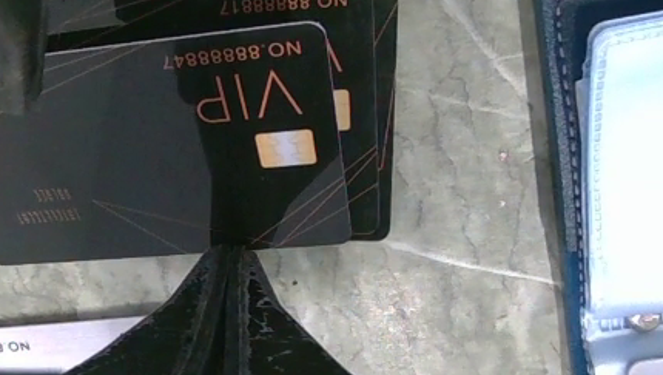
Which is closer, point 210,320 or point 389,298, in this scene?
point 210,320

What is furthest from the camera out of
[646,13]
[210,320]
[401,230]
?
[401,230]

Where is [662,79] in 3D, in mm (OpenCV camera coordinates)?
(57, -19, 123)

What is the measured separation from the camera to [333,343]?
0.158 meters

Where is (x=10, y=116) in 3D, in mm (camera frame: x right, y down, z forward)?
(-68, -15, 134)

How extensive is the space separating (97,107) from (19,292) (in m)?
0.055

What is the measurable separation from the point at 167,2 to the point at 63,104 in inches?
1.19

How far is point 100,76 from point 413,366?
0.318 feet

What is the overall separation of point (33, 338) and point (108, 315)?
20 mm

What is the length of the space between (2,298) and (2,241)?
0.058 ft

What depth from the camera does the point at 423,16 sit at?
0.432 ft

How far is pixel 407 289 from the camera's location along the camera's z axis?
153 millimetres

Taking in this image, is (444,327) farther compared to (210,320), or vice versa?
(444,327)

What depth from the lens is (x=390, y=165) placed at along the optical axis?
0.467 ft

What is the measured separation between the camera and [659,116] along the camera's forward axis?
126 millimetres

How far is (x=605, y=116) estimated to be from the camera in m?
0.126

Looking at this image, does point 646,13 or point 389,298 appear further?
point 389,298

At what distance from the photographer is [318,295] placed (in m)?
0.154

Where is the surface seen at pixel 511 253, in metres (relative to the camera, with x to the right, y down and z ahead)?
(0.039, 0.014, 0.150)

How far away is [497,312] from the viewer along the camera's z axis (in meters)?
0.155

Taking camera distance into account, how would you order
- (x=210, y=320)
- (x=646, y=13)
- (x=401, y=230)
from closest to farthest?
(x=210, y=320), (x=646, y=13), (x=401, y=230)

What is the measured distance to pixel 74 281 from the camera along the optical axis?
0.154 m
